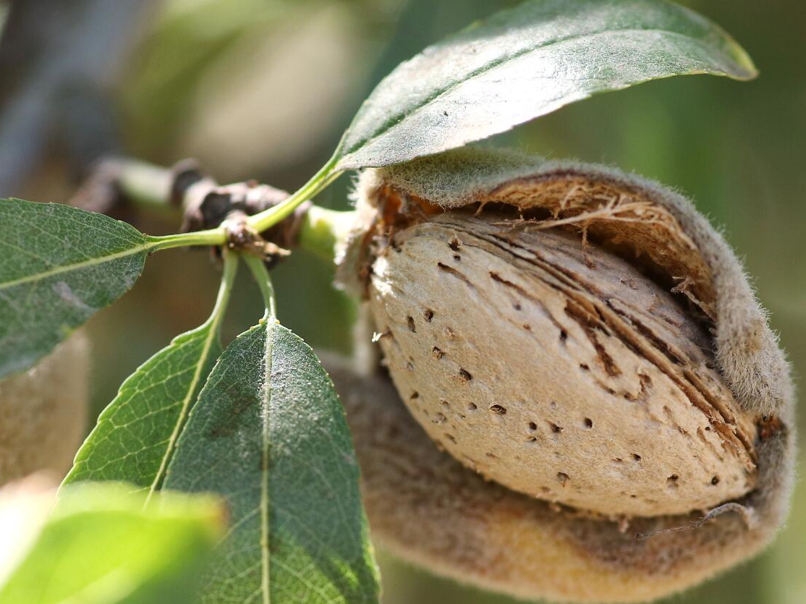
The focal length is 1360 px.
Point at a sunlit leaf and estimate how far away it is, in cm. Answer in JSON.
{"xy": [278, 591], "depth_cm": 9.9}
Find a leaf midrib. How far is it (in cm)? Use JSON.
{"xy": [267, 565], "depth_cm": 9.9}
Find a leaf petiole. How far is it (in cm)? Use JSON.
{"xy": [297, 197], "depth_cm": 10.9}
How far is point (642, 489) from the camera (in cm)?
10.9
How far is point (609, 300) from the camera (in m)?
0.108
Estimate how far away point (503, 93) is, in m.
0.103
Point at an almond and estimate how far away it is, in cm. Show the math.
Pixel: (556, 368)
Edge pixels: (374, 255), (753, 487)
Span in pixels = √((753 - 374)² + (487 - 255)²) = 444 px
True span ≈ 3.5 cm
Depth = focal length · true span / span in pixels = 1360 · 3.5 / 444 = 10.7 cm
